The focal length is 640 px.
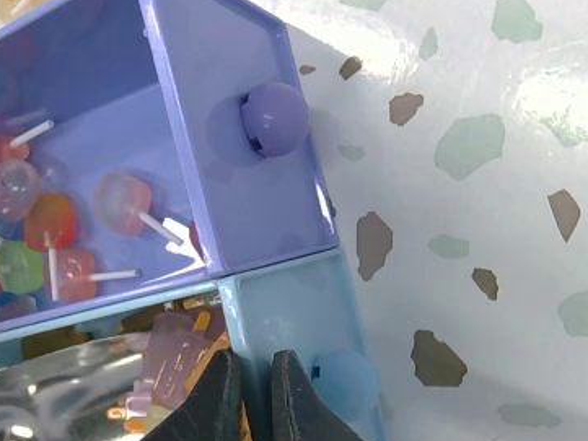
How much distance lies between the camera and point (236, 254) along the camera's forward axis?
0.464 ft

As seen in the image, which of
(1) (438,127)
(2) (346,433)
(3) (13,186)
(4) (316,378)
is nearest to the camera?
(2) (346,433)

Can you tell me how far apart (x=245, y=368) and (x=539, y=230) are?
0.096 metres

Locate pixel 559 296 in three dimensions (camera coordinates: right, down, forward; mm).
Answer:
(74, 22, 180)

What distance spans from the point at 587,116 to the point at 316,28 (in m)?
0.083

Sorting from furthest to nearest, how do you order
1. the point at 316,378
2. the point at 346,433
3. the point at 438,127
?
the point at 438,127 > the point at 316,378 > the point at 346,433

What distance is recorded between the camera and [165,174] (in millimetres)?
220

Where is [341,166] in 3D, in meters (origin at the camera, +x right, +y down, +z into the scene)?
(0.015, -0.016, 0.204)

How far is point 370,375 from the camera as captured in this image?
0.166m

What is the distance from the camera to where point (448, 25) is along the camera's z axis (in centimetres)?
19.0

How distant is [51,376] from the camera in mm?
226

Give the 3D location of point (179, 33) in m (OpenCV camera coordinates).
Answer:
(-0.025, -0.041, 0.145)

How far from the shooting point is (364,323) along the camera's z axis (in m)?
0.203

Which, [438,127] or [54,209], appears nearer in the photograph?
[438,127]

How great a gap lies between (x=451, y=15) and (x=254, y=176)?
7.9 cm

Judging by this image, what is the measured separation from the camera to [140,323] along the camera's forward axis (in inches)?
8.93

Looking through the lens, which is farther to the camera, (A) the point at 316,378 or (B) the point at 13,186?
(B) the point at 13,186

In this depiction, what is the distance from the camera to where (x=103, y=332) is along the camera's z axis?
0.776ft

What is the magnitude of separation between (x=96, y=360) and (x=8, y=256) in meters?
0.060

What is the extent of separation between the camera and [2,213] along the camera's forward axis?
23.6 centimetres

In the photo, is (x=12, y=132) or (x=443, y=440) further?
(x=12, y=132)

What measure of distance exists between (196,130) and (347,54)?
0.079 metres

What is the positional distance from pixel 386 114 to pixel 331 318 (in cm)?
6.4
